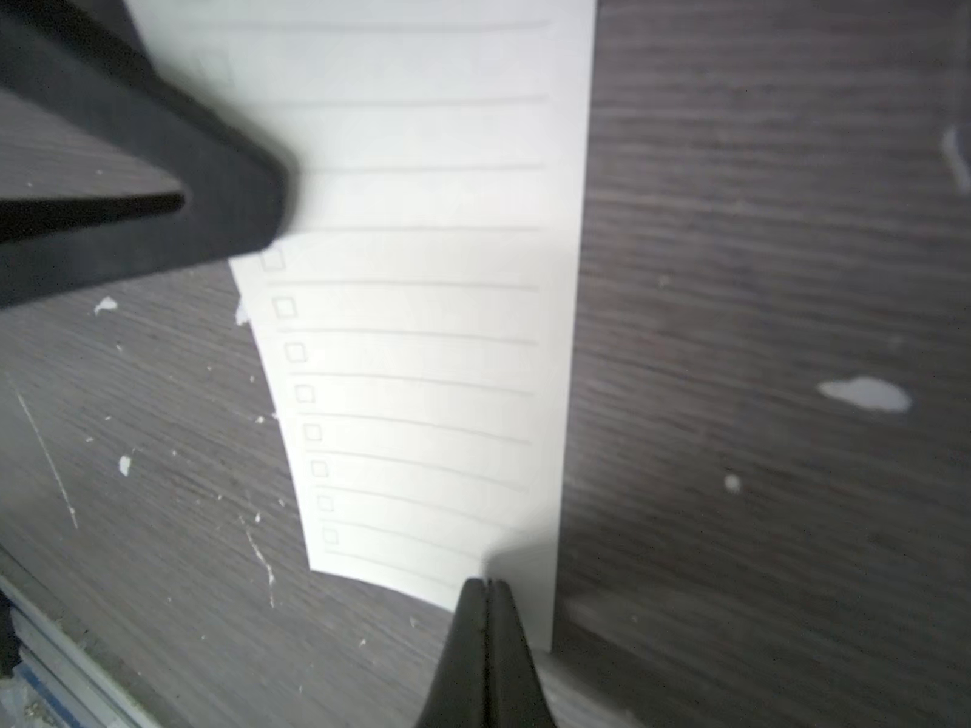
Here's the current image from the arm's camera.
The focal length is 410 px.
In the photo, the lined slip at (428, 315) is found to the left of the gripper.
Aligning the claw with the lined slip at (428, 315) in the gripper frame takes 15 mm left and 60 mm up.
